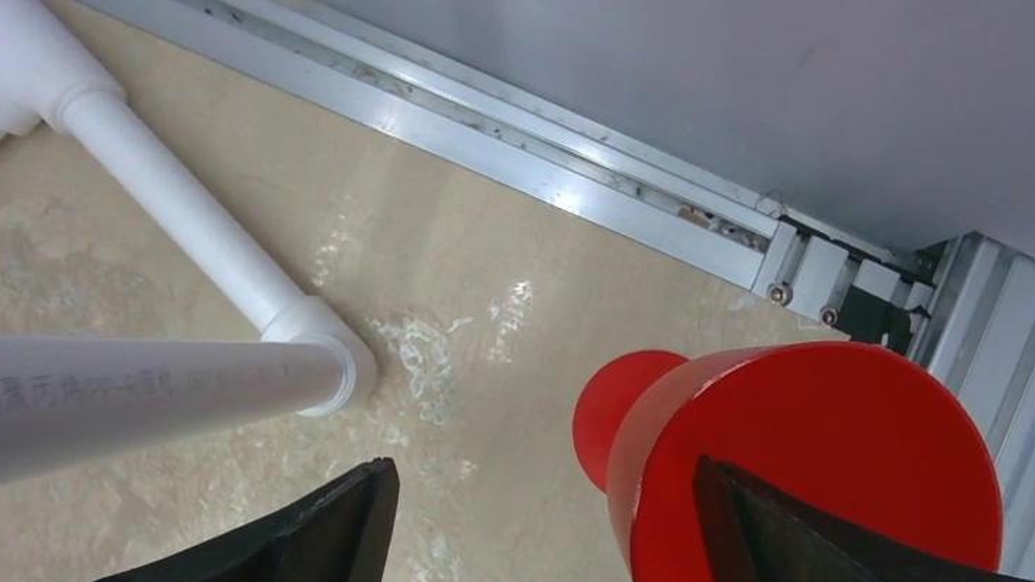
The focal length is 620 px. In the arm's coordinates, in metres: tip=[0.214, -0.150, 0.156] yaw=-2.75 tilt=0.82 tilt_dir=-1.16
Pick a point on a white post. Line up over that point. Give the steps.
White post: pixel (54, 401)
Spot straight below the gripper: (550, 450)
Error right in the picture ≈ -0.077 m
Error up in the picture ≈ 0.023 m
Picture right, in the arm's axes = (cos(yaw), sin(yaw)) = (cos(-2.75), sin(-2.75)) = (-0.924, -0.382)
Picture up, in the arm's axes = (-sin(yaw), cos(yaw)) = (0.382, -0.924)
Move = error right * picture right + error up * picture up = -0.077 * (-0.924, -0.382) + 0.023 * (0.382, -0.924) = (0.080, 0.008) m
Target = tip + move = (0.214, -0.150) + (0.080, 0.008) = (0.294, -0.142) m
Distance to move = sqrt(0.080^2 + 0.008^2) = 0.080 m
Lined up before moving (within 0.02 m)? 0.080 >= 0.02, so no
